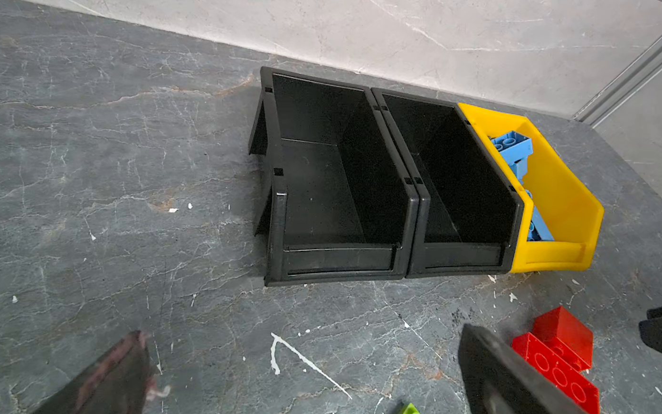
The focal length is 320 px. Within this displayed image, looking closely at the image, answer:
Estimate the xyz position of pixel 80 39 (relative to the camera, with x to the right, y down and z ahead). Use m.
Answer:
(-0.291, -0.181, 0.332)

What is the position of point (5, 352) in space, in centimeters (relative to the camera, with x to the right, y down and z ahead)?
(-19.0, 7.9, 18.2)

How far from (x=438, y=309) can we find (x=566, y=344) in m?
0.107

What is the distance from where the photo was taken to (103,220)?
24.0cm

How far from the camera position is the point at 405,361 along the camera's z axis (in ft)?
0.894

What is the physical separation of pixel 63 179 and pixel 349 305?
254 mm

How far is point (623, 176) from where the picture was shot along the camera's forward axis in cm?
63.7

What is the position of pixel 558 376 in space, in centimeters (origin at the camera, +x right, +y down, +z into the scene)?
(18.9, 13.0, 29.7)

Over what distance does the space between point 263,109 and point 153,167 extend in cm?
11.4

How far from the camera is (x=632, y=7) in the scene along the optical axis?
1.889ft

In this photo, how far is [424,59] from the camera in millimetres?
561

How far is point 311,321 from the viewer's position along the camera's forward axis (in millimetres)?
260

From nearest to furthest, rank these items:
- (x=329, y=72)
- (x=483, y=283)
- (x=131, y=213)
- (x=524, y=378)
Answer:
(x=524, y=378) → (x=131, y=213) → (x=483, y=283) → (x=329, y=72)

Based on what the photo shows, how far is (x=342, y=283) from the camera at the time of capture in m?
0.288

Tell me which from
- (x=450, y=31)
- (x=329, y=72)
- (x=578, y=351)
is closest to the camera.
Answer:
(x=578, y=351)

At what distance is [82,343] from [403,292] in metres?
0.247

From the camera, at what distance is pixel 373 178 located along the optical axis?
305 mm

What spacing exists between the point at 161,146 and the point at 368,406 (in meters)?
0.272

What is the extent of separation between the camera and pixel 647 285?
457 millimetres

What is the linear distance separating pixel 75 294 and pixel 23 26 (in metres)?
0.312

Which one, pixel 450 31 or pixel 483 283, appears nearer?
pixel 483 283

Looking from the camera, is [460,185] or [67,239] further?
[460,185]

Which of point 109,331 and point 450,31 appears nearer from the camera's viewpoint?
point 109,331
